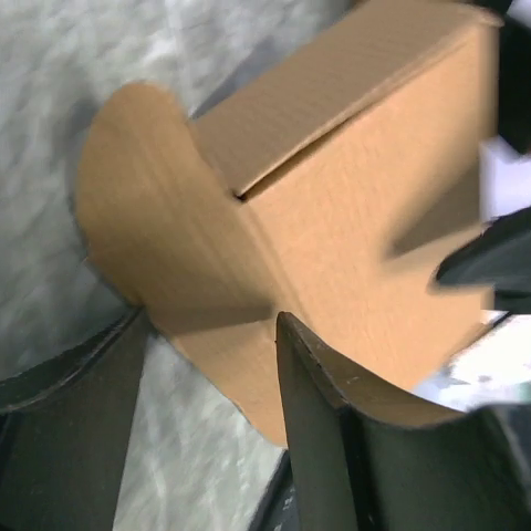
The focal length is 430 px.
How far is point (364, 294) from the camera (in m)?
0.170
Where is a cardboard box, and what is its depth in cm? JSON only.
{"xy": [314, 198], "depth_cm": 13.2}
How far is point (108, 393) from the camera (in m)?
0.107
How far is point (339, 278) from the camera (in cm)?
15.7
